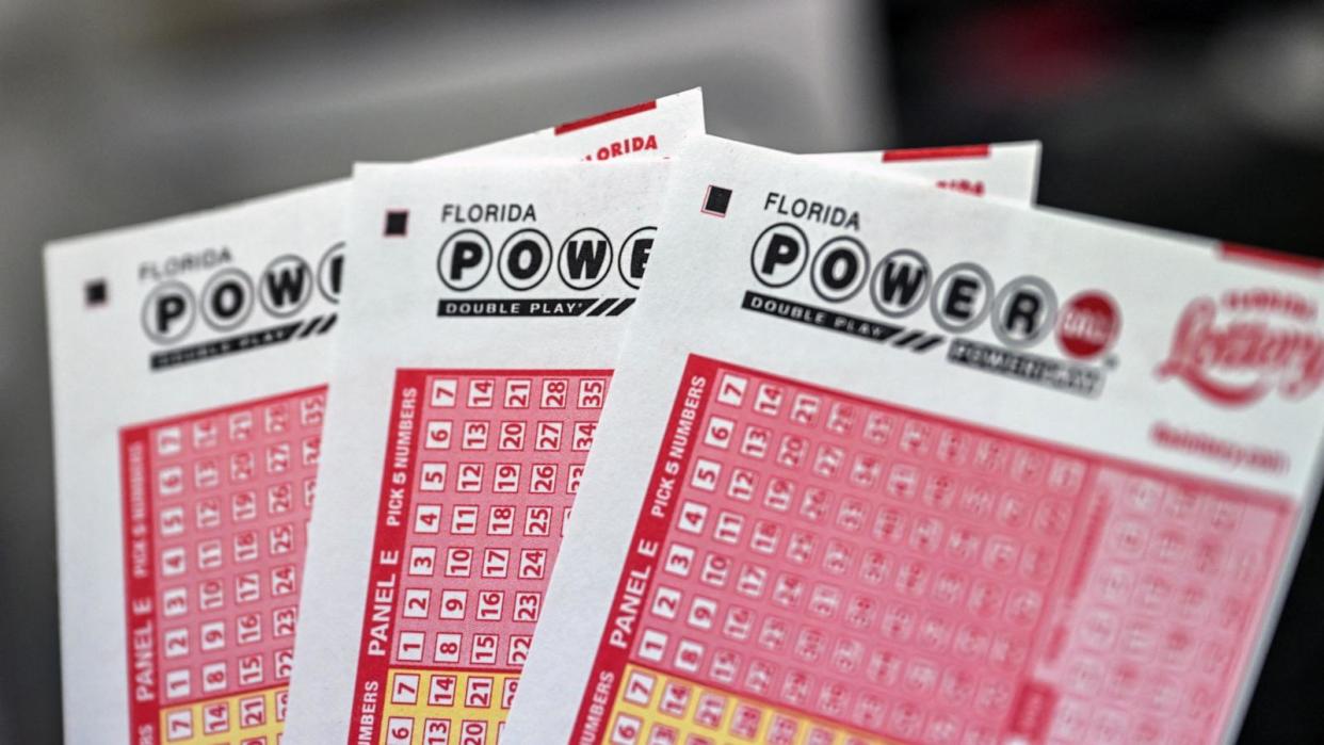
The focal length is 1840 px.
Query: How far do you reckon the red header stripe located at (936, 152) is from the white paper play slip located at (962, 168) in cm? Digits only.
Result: 0.4
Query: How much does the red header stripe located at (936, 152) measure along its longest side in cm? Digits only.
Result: 1.3
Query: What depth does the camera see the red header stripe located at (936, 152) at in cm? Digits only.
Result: 22.2
